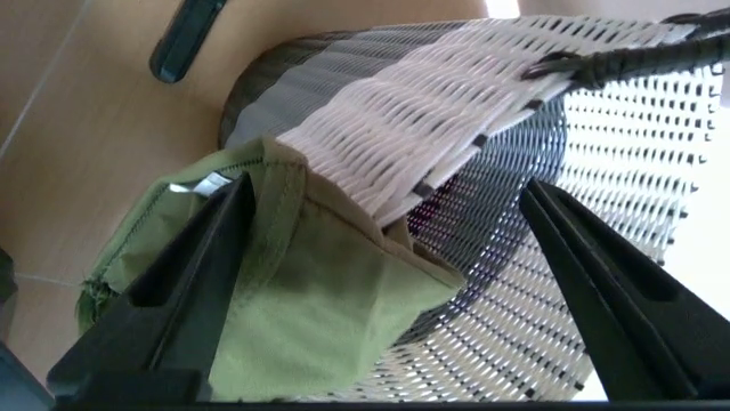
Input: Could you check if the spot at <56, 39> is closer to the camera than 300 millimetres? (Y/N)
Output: N
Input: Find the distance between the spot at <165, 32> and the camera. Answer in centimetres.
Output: 44.8 centimetres
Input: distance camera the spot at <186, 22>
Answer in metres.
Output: 0.453 metres
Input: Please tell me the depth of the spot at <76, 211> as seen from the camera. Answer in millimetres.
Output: 470 millimetres
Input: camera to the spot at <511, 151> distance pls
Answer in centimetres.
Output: 52.1 centimetres
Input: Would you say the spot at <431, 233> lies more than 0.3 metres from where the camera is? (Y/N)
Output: Y
